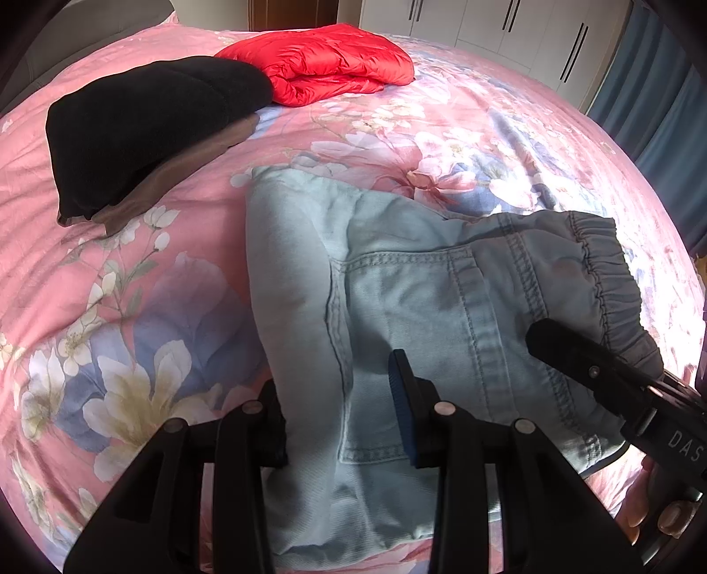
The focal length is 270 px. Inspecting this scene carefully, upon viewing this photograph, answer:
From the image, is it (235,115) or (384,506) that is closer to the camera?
(384,506)

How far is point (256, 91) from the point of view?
0.665 ft

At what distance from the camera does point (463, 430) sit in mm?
64

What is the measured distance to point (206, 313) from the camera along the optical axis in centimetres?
14.1

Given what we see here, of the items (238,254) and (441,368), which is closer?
(441,368)

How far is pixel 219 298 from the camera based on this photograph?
147 mm

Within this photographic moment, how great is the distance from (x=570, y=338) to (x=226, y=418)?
127 mm

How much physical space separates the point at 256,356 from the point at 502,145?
0.356 meters

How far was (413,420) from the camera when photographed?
71mm

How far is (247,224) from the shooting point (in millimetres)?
123

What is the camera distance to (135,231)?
0.157 m

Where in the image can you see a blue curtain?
(671,146)

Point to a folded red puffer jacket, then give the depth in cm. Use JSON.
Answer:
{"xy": [327, 61], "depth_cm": 22.9}

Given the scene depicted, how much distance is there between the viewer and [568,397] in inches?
3.75

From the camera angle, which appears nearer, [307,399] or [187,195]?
[307,399]

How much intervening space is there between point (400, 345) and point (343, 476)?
64 millimetres

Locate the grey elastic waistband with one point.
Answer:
(609, 274)

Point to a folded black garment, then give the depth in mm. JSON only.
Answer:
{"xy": [146, 128], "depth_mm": 149}

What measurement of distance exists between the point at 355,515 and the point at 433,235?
14.4 cm

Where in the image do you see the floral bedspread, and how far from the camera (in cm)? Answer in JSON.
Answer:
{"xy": [132, 309], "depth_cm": 13.8}

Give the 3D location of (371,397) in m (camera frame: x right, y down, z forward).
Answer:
(0.008, 0.047, 0.110)

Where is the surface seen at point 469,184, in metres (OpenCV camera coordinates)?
(0.111, -0.100, 0.231)
